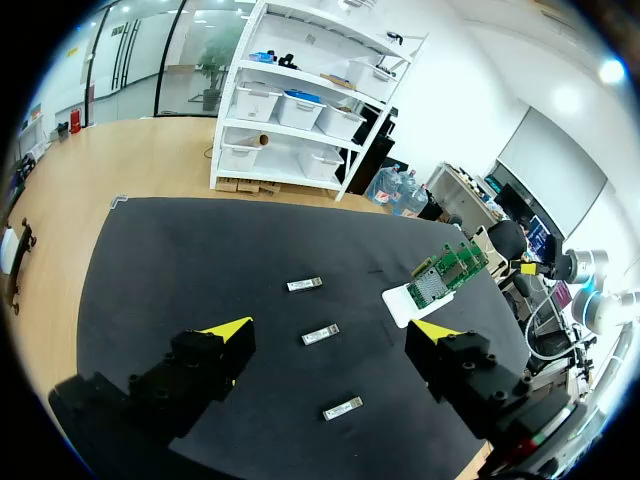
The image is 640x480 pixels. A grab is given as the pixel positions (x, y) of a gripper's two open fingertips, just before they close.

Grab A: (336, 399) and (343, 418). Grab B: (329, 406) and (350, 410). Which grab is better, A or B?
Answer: A

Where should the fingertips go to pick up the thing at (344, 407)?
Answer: [[336, 397], [346, 418]]

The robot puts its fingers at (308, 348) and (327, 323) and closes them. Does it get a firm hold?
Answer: No

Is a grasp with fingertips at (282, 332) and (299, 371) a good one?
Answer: No

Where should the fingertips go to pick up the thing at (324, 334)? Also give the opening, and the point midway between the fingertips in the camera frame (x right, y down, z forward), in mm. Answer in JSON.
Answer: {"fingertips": [[314, 325], [325, 345]], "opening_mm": 35, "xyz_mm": [-14, 130, 283]}

